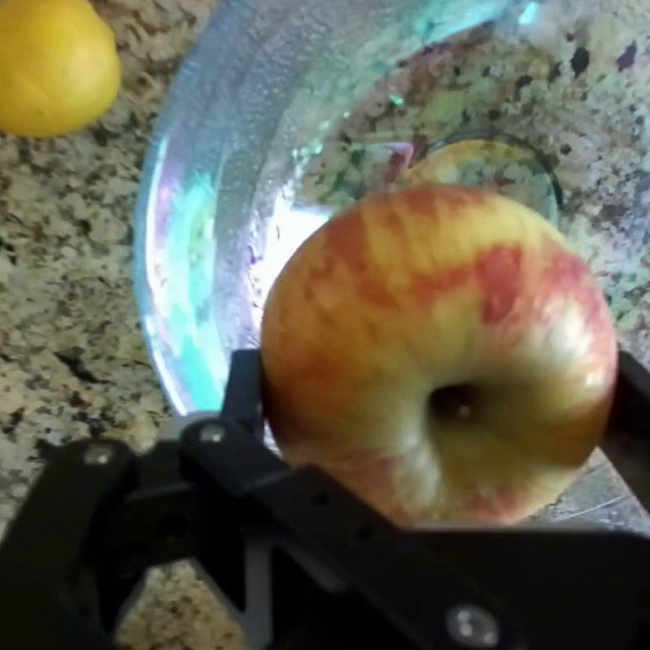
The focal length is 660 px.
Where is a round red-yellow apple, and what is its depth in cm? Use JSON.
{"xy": [440, 357], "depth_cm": 13.2}
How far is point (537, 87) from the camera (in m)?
0.31
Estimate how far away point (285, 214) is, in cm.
33.2
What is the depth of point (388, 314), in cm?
13.0
